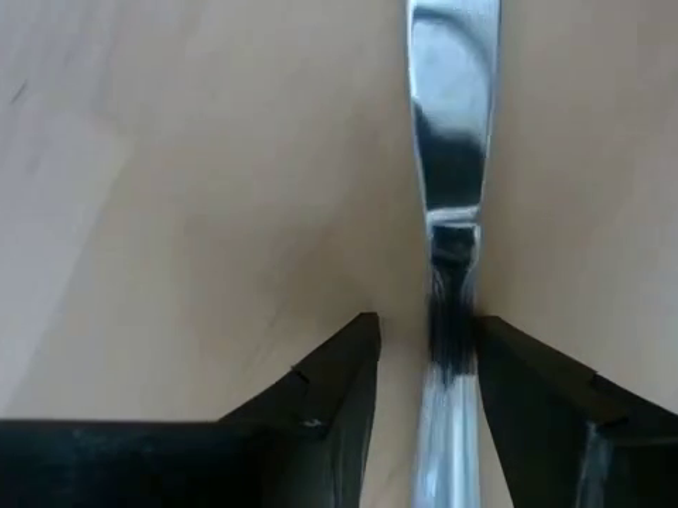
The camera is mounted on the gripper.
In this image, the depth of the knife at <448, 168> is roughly 0.096 meters.
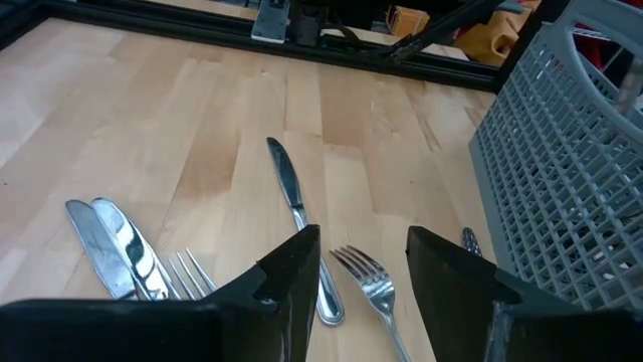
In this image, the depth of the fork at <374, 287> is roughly 0.242 meters.
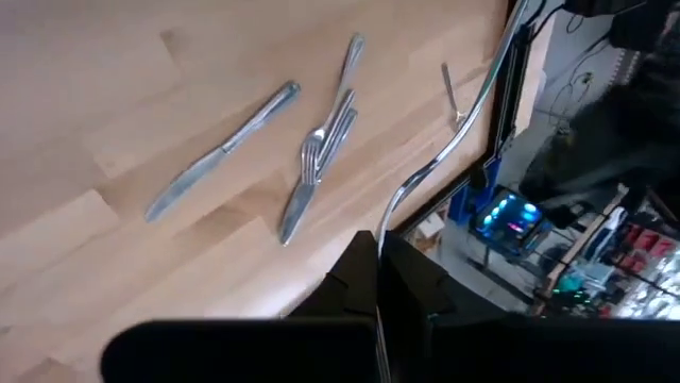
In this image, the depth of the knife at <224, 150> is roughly 0.366 meters.
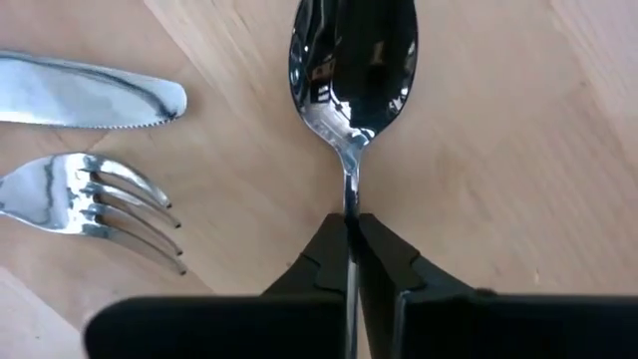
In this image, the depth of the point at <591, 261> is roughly 0.118 meters.
